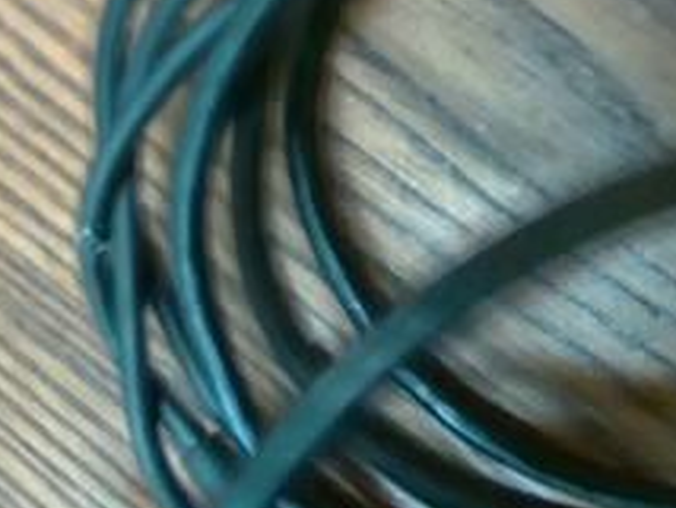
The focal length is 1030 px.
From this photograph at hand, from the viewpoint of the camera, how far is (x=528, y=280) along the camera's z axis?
0.120 metres

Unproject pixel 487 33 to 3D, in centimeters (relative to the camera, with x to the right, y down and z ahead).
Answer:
(1.7, -2.6, 12.6)

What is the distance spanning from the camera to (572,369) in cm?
12.6

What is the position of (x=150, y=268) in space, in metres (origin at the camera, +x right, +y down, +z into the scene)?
(-0.026, 0.002, 0.143)

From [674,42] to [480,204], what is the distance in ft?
0.091

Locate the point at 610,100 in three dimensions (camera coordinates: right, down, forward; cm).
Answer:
(3.1, -1.7, 12.2)

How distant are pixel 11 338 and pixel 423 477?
0.224 feet

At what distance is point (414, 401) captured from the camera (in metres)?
0.131

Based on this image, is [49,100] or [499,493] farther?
[49,100]

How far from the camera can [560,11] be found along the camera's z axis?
12.3 centimetres

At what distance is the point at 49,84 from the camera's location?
14.9cm

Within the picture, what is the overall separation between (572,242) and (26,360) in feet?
0.277

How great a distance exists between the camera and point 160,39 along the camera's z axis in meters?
0.134

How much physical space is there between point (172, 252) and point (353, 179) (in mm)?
25

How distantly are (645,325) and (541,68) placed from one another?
0.032 m

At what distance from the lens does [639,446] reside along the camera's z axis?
123mm

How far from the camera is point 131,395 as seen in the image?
14.3 cm

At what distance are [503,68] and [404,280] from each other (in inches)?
1.11

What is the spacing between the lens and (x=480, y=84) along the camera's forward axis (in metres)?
0.127
